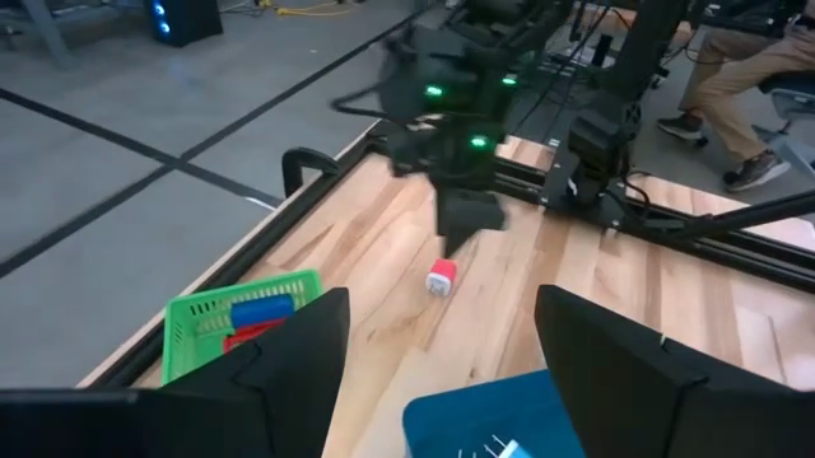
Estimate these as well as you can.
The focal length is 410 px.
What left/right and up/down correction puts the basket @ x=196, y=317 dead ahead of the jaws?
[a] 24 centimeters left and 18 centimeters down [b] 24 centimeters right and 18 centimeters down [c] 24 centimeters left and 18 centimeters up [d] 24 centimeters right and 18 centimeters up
a
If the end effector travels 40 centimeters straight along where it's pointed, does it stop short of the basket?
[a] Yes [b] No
b
